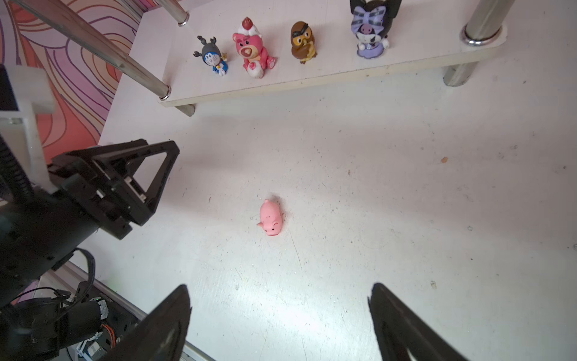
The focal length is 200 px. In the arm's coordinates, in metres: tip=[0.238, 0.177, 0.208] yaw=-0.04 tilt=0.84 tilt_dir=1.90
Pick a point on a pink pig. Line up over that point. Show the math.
Pink pig: at (271, 218)
Spot straight below the gripper: (334, 265)
Error right in the image ≈ -0.082 m
Error up in the image ≈ 0.058 m
Image right, in the arm's axes = (cos(yaw), sin(yaw)) = (cos(-0.04), sin(-0.04)) = (0.999, -0.040)
Image up, in the arm's axes = (-sin(yaw), cos(yaw)) = (0.040, 0.999)
Move = error right × image right + error up × image up = -0.082 × (0.999, -0.040) + 0.058 × (0.040, 0.999) = (-0.080, 0.061) m
Goal = tip + move = (0.238, 0.177) + (-0.080, 0.061) = (0.158, 0.238) m
Distance to move = √((-0.080)² + 0.061²) = 0.101 m
Lined up before the move (within 0.02 m)? 0.101 ≥ 0.02, so no
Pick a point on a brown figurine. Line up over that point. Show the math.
Brown figurine: at (301, 33)
Spot straight below the gripper: (334, 265)
Error right in the image ≈ -0.006 m
Error up in the image ≈ 0.252 m
Image right, in the arm's axes = (cos(yaw), sin(yaw)) = (cos(-0.04), sin(-0.04)) = (0.999, -0.040)
Image up, in the arm's axes = (-sin(yaw), cos(yaw)) = (0.040, 0.999)
Move = error right × image right + error up × image up = -0.006 × (0.999, -0.040) + 0.252 × (0.040, 0.999) = (0.004, 0.252) m
Goal = tip + move = (0.238, 0.177) + (0.004, 0.252) = (0.242, 0.429) m
Distance to move = √(0.004² + 0.252²) = 0.252 m
Lined up before the move (within 0.02 m)? 0.252 ≥ 0.02, so no
